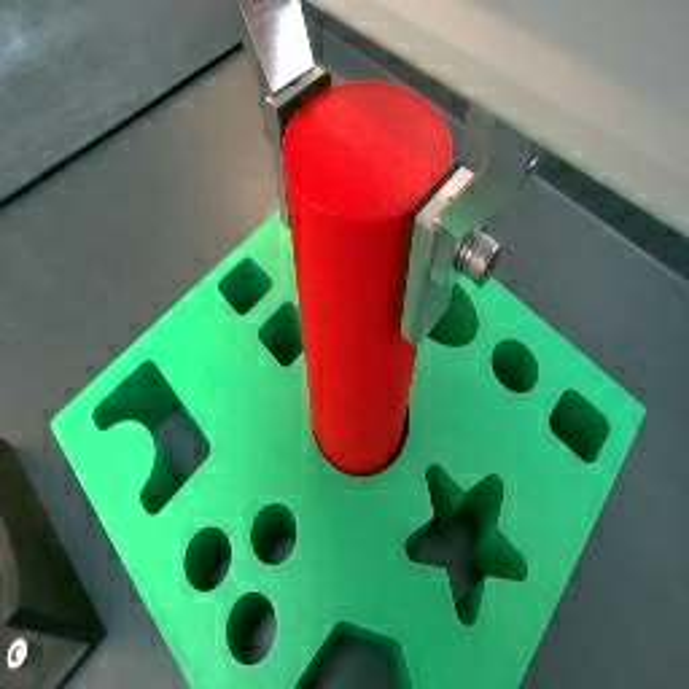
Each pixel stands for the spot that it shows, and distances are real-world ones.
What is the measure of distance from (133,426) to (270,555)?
9.2 centimetres

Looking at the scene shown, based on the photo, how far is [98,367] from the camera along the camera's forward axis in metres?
0.296

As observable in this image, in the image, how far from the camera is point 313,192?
11.4 cm

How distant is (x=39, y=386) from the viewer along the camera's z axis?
289 millimetres

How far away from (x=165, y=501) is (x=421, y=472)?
0.453ft

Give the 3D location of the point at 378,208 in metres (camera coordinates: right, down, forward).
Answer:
(0.011, -0.027, 0.111)

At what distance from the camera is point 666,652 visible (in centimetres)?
22.2

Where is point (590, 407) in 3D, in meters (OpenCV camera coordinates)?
(0.139, 0.026, 0.228)

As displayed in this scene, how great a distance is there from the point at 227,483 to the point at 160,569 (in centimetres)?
4.1

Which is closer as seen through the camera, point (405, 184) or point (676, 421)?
point (405, 184)

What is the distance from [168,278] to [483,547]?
0.868ft

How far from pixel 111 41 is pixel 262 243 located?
0.272 meters

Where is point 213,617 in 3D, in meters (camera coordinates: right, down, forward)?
(-0.054, 0.091, 0.184)

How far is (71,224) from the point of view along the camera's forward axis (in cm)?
35.5

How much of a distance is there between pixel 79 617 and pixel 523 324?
0.890 ft

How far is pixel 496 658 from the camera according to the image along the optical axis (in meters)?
0.178

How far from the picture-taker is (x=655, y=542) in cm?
24.5

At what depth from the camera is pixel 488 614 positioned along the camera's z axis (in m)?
0.184

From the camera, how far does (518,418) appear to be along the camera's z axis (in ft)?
0.732

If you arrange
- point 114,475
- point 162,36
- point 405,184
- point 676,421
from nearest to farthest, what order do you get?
point 405,184 < point 114,475 < point 676,421 < point 162,36

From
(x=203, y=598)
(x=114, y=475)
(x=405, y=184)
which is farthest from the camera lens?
(x=114, y=475)

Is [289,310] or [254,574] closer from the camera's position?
[254,574]

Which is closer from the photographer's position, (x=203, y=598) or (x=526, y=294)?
(x=203, y=598)
